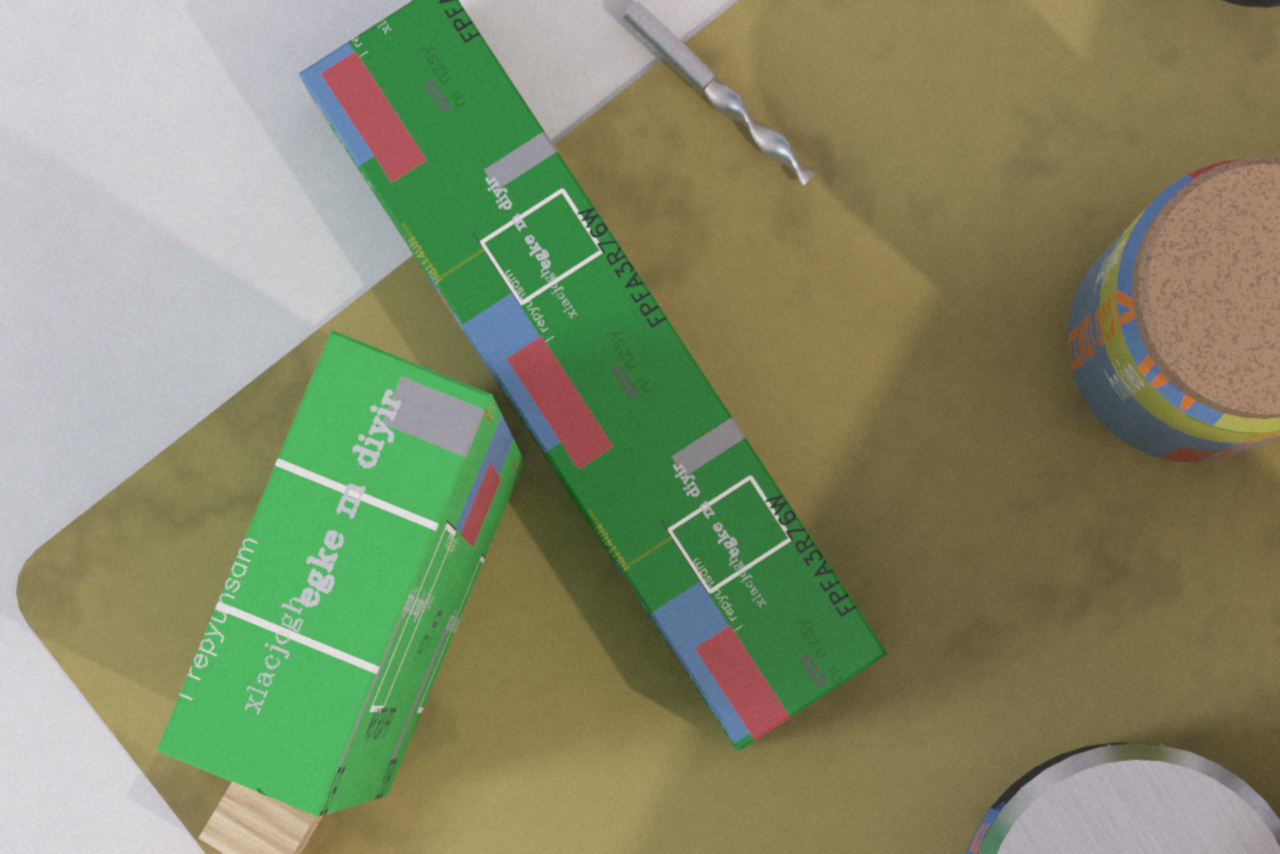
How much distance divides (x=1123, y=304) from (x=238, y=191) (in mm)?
243

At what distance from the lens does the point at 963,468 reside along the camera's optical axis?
0.89m

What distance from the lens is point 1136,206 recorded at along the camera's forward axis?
2.928ft

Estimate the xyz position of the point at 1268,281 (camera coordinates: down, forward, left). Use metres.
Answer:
(-0.033, 0.771, -0.141)

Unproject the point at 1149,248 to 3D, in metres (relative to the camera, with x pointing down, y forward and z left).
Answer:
(-0.040, 0.773, -0.115)

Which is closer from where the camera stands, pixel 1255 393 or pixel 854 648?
pixel 1255 393

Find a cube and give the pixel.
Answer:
(257, 824)

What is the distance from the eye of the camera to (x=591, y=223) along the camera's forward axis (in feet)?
2.81

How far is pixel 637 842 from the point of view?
879mm

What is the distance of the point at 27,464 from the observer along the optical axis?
89.0 cm

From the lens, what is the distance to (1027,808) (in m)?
0.84

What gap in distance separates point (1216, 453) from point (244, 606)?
0.893 ft

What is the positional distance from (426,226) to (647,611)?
111mm

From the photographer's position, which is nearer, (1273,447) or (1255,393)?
(1255,393)

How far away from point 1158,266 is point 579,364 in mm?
156

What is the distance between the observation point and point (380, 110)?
2.814 ft

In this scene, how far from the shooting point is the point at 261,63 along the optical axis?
2.947 feet
